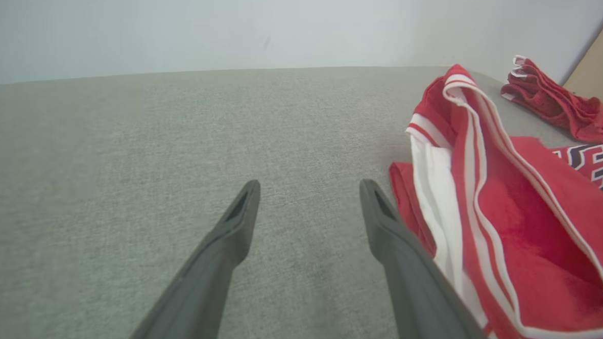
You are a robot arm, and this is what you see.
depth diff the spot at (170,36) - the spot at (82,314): 0.377 meters
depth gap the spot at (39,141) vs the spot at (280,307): 0.069 meters
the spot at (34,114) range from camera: 0.230 meters
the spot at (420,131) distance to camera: 0.180 meters
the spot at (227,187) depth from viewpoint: 0.181 meters
